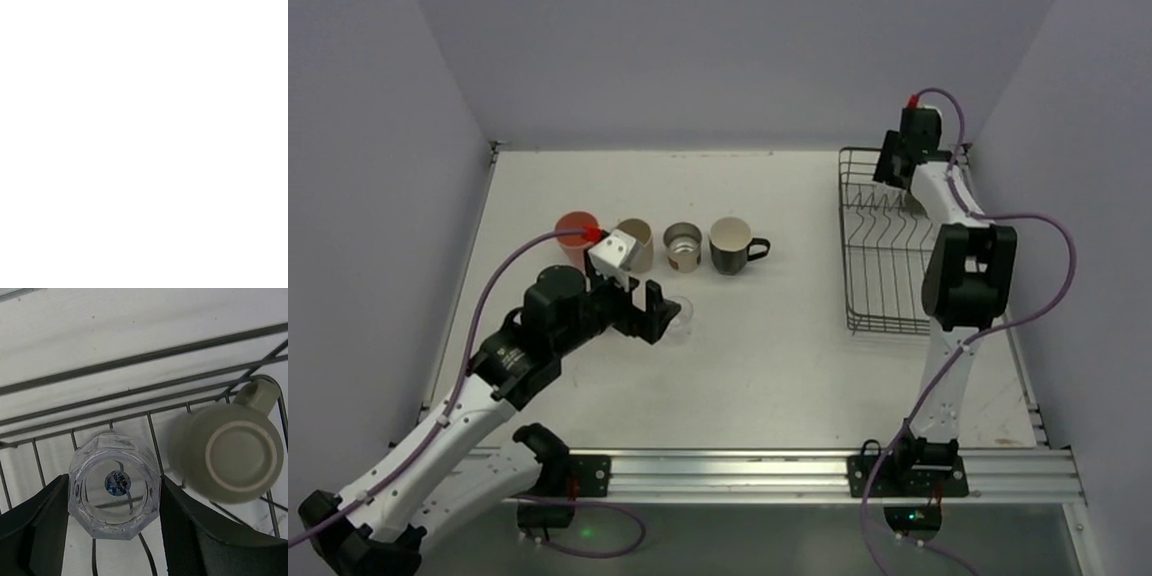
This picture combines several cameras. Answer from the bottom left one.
Of the dish rack at [96, 371] and the inverted grey-olive cup at [234, 451], the more remote from the camera is the inverted grey-olive cup.
The physical width of the inverted grey-olive cup at [234, 451] comes out to 6.1 cm.
The distance separating the inverted grey-olive cup at [234, 451] and the dish rack at [96, 371] is roughly 9.0 cm.
